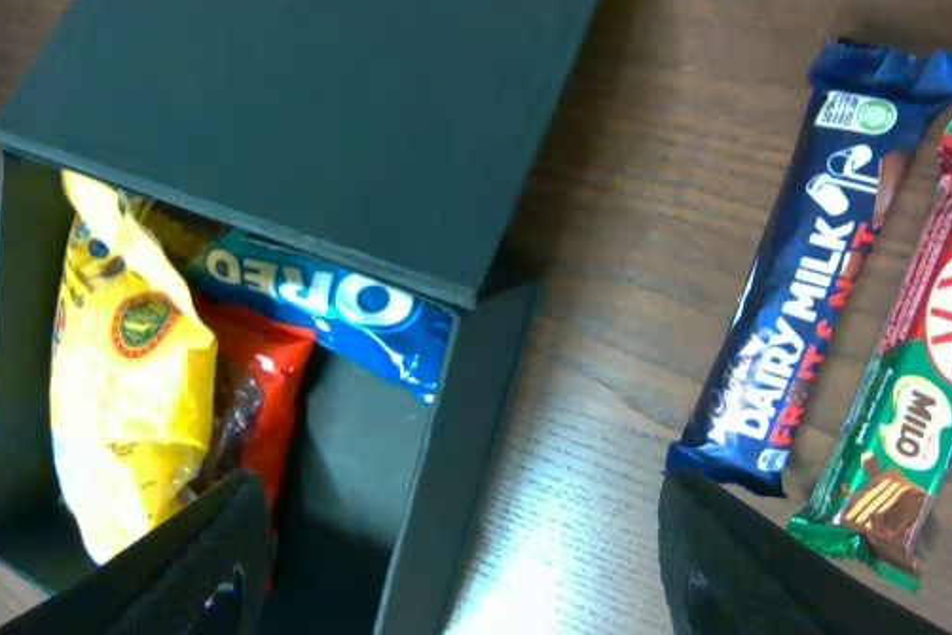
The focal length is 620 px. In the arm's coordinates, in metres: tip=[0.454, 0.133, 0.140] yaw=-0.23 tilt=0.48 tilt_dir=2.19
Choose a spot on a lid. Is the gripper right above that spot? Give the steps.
Lid: at (311, 93)
Spot straight below the gripper: (601, 339)
Offset right in the image ≈ -0.085 m
Offset up in the image ≈ 0.086 m
Image right, in the arm's axes = (cos(yaw), sin(yaw)) = (cos(-0.23), sin(-0.23)) = (0.974, -0.228)
Image up, in the arm's axes = (-sin(yaw), cos(yaw)) = (0.228, 0.974)
Move = offset right × image right + offset up × image up = -0.085 × (0.974, -0.228) + 0.086 × (0.228, 0.974) = (-0.063, 0.103) m
Goal = tip + move = (0.454, 0.133) + (-0.063, 0.103) = (0.391, 0.236) m
Length of the move = √((-0.063)² + 0.103²) = 0.121 m
Lined up (within 0.02 m)? 0.121 ≥ 0.02, so no
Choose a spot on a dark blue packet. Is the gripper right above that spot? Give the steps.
Dark blue packet: at (884, 88)
Spot straight below the gripper: (601, 339)
Offset right in the image ≈ 0.080 m
Offset up in the image ≈ 0.083 m
Image right, in the arm's axes = (cos(yaw), sin(yaw)) = (cos(-0.23), sin(-0.23)) = (0.974, -0.228)
Image up, in the arm's axes = (-sin(yaw), cos(yaw)) = (0.228, 0.974)
Move = offset right × image right + offset up × image up = 0.080 × (0.974, -0.228) + 0.083 × (0.228, 0.974) = (0.097, 0.063) m
Goal = tip + move = (0.454, 0.133) + (0.097, 0.063) = (0.551, 0.196) m
Length of the move = √(0.097² + 0.063²) = 0.116 m
Lined up (within 0.02 m)? 0.116 ≥ 0.02, so no
